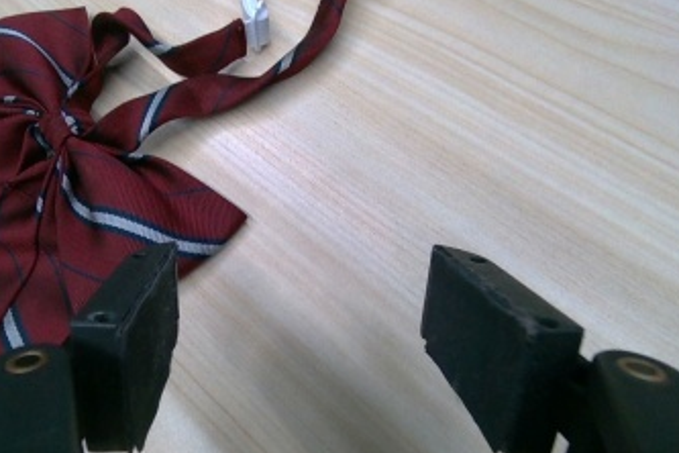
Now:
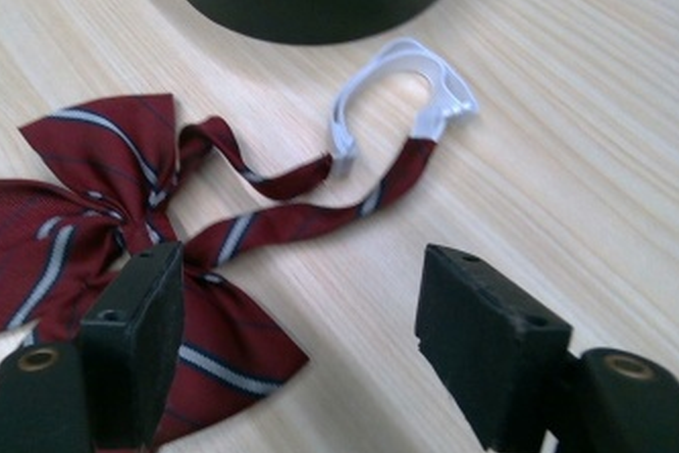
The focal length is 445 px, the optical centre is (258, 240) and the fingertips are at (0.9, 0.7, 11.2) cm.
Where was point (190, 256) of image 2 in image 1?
[108, 138]
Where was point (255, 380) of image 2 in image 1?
[194, 242]
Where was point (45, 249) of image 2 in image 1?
out of view
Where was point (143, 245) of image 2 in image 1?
[61, 133]
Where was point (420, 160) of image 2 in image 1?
[333, 13]
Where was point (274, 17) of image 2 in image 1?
out of view
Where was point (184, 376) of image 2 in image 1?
[117, 243]
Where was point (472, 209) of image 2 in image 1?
[397, 56]
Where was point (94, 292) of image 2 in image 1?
[19, 194]
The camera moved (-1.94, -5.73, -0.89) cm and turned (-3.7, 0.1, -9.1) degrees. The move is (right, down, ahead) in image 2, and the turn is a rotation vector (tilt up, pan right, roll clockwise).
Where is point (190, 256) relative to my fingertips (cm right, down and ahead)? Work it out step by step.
In image 1: (108, 138)
Lens distortion: small
With the camera's turn undone = (108, 138) rotated by (3.7, -0.1, 9.1) degrees = (125, 84)
Shift in y = 84 - 256 = -172 px
Pixels from centre = 84 - 240 = -156 px
Depth = (focal length × move down - pixels from centre × move ahead) / shift = (445 × (-5.73) - (-156) × (-0.89)) / (-172) = (-2549.85 - 138.84) / (-172) = -2688.69 / (-172) = 15.6 cm
Right of the camera = (x - centre x) × depth / focal length = (190 - 258) × 15.6 / 445 = -2.4 cm
Down from the camera = (y - centre y) × depth / focal length = (256 - 240) × 15.6 / 445 = 0.6 cm
Offset = (right, down, depth) - fingertips = (-2.4, 0.6, 15.6) - (0.9, 0.7, 11.2) = (-3.3, -0.1, 4.4) cm
Between the fingers? no
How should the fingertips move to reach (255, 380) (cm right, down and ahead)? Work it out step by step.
In image 1: (194, 242)
Lens distortion: small
With the camera's turn undone = (194, 242) rotated by (3.7, -0.1, 9.1) degrees = (196, 203)
Shift in y = 203 - 380 = -177 px
Pixels from centre = 203 - 240 = -37 px
Depth = (focal length × move down - pixels from centre × move ahead) / shift = (445 × (-5.73) - (-37) × (-0.89)) / (-177) = (-2549.85 - 32.93) / (-177) = -2582.78 / (-177) = 14.6 cm
Right of the camera = (x - centre x) × depth / focal length = (255 - 258) × 14.6 / 445 = -0.1 cm
Down from the camera = (y - centre y) × depth / focal length = (380 - 240) × 14.6 / 445 = 4.6 cm
Offset = (right, down, depth) - fingertips = (-0.1, 4.6, 14.6) - (0.9, 0.7, 11.2) = (-1.0, 3.9, 3.4) cm
Between the fingers? no
